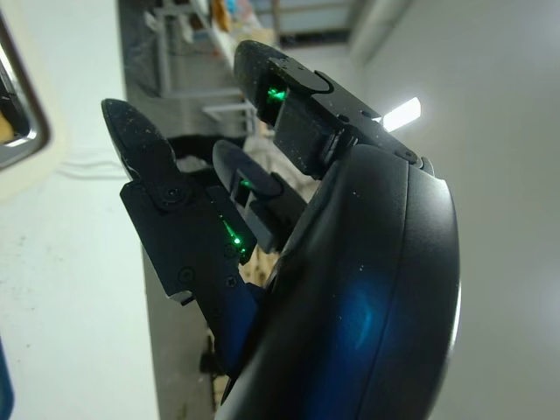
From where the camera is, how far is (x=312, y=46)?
431.0 centimetres

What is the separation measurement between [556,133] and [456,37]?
4.757 feet

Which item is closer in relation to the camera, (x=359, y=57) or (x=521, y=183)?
(x=521, y=183)

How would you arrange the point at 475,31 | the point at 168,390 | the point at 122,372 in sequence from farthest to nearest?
the point at 475,31 > the point at 168,390 > the point at 122,372

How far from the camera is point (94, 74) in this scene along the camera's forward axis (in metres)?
0.437

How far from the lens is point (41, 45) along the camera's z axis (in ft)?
1.118

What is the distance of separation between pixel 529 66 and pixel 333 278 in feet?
9.619

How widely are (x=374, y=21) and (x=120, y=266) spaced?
4.454 metres

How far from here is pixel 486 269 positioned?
2324mm

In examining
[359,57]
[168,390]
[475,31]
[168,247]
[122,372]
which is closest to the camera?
[168,247]

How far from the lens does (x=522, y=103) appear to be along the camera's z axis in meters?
2.007

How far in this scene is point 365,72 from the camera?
428.3 cm

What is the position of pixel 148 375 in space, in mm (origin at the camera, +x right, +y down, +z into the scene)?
(-262, 366, 560)

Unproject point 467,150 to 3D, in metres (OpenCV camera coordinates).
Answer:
(1.904, -0.525, 2.520)

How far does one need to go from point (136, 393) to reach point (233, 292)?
2.024 ft

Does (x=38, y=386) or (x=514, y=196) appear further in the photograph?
(x=514, y=196)

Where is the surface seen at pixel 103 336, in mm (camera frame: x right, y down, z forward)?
(-281, 221, 439)

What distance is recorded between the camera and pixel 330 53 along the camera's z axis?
14.090 ft

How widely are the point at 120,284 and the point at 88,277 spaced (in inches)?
3.23

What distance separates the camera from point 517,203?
207.2 centimetres

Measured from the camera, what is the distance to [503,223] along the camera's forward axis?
85.93 inches

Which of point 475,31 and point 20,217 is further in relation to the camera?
point 475,31

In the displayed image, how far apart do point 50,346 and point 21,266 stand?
0.117 m
